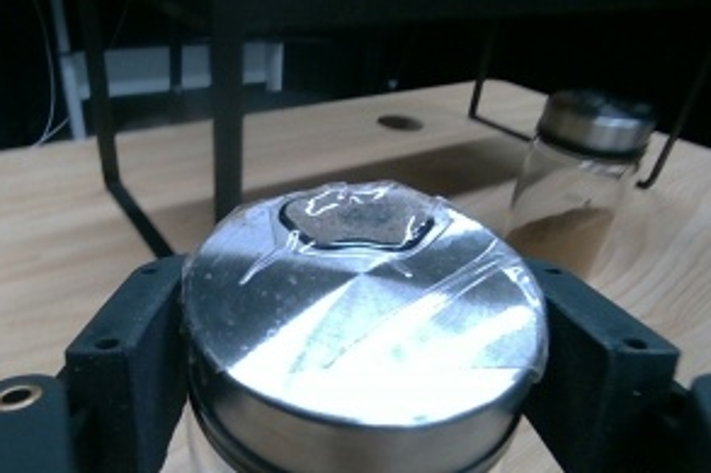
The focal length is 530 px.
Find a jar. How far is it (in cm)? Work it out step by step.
Location: (573, 185)
Edge pixels: (527, 159), (625, 195)
Apparent size = sqrt((625 - 527)^2 + (195 - 159)^2) = 104 px
Real size ≈ 3.9 cm
Depth = focal length * real size / apparent size = 530 * 3.9 / 104 = 19.9 cm
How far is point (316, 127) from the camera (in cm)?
40.5
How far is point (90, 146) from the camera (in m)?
0.352
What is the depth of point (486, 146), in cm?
39.4
